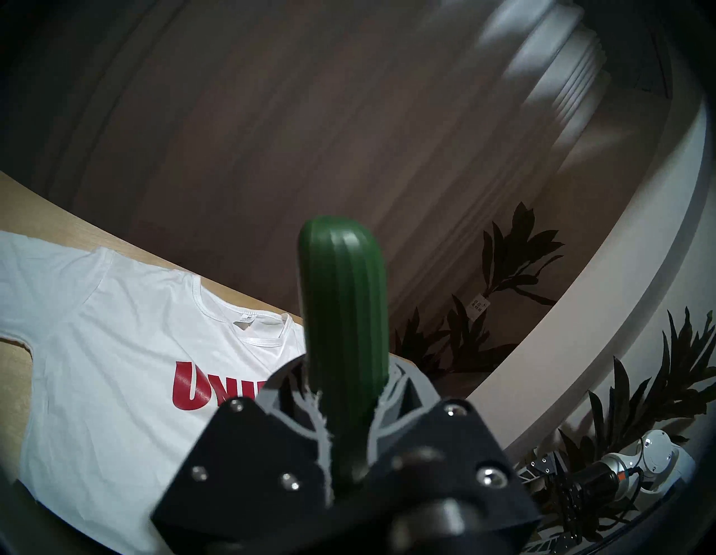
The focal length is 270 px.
The direct distance between the surface at (155, 241) and the handle @ (344, 310) works out to one hundred twelve centimetres.
The range from the camera to the handle @ (344, 310) is eight centimetres.
The surface at (437, 189) lies at roughly one hundred twenty-four centimetres from the camera.
Relative to the camera, the surface at (544, 40) sits at a depth of one hundred seven centimetres.
By my estimate, the surface at (276, 404) is eight centimetres from the camera.
In this image, the depth of the surface at (174, 321) is roughly thirty-three centimetres.
